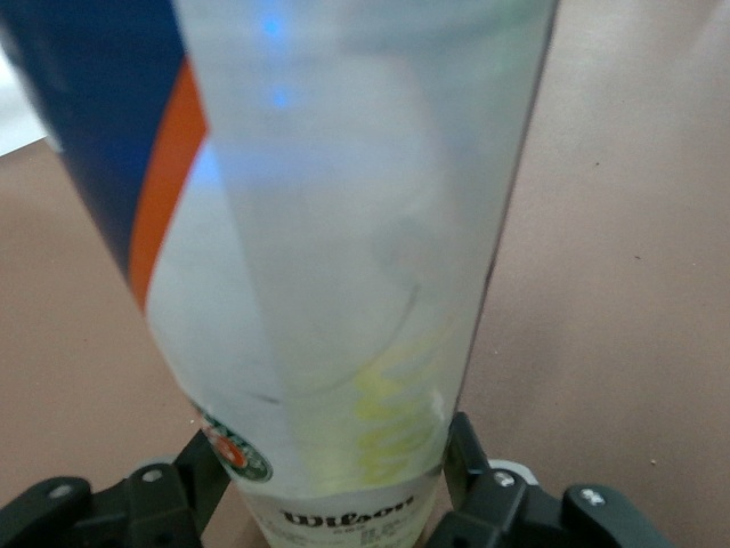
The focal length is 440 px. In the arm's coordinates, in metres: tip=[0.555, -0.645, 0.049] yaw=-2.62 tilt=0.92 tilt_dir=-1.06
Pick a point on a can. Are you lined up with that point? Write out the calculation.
Can: pixel (342, 251)
Where the gripper would land if it went straight down: (345, 499)
Error right in the picture ≈ 0.006 m
Error up in the picture ≈ -0.025 m, after correcting for the viewing angle (in raw pixels, the point is above the landing spot)
Picture right, in the arm's axes = (cos(yaw), sin(yaw)) = (cos(-2.62), sin(-2.62)) = (-0.867, -0.498)
Picture up, in the arm's axes = (-sin(yaw), cos(yaw)) = (0.498, -0.867)
Move = error right · picture right + error up · picture up = 0.006 · (-0.867, -0.498) + (-0.025) · (0.498, -0.867) = (-0.018, 0.019) m
Goal = tip + move = (0.555, -0.645) + (-0.018, 0.019) = (0.537, -0.626) m
Distance to move = √((-0.018)² + 0.019²) = 0.026 m
Lined up (within 0.02 m)? 0.026 ≥ 0.02, so no
